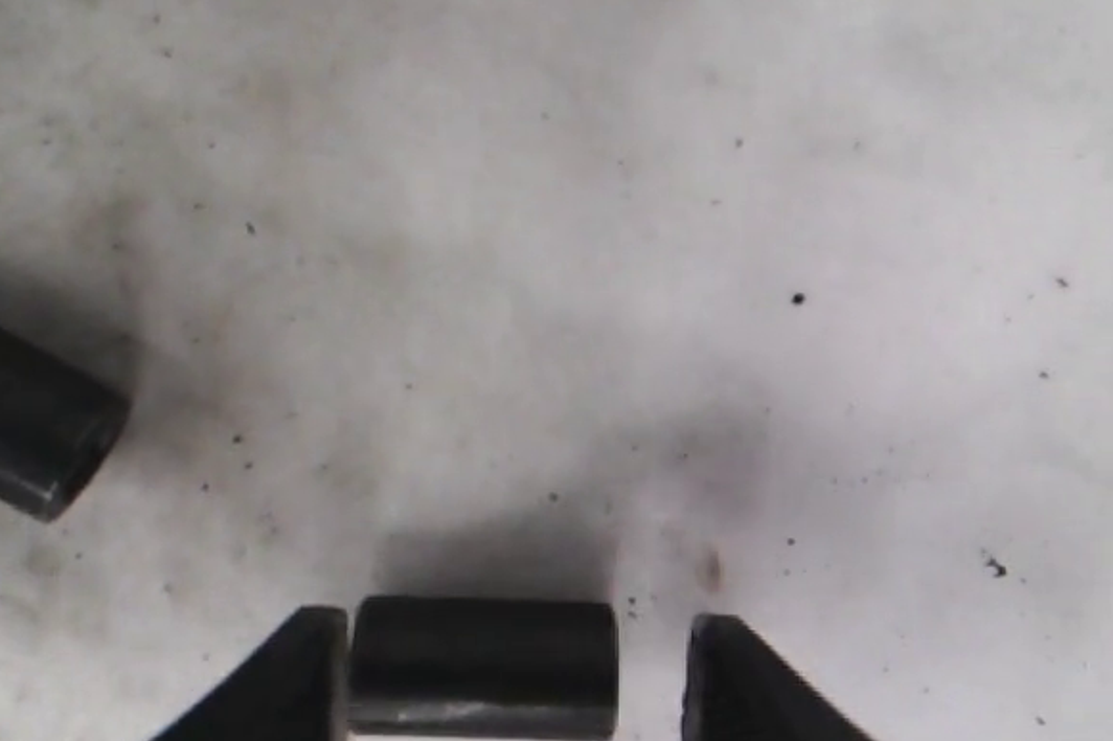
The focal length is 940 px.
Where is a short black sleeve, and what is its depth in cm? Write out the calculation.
Pixel: (483, 667)
Edge pixels: (480, 736), (485, 598)
Span in the image = √((485 − 480)² + (736 − 598)²) = 138 px
Real span ≈ 1.7 cm
Depth = focal length × real span ÷ span in the image = 940 × 1.7 ÷ 138 = 11.6 cm
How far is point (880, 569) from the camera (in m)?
0.131
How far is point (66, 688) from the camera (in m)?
0.139
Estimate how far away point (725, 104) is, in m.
0.111
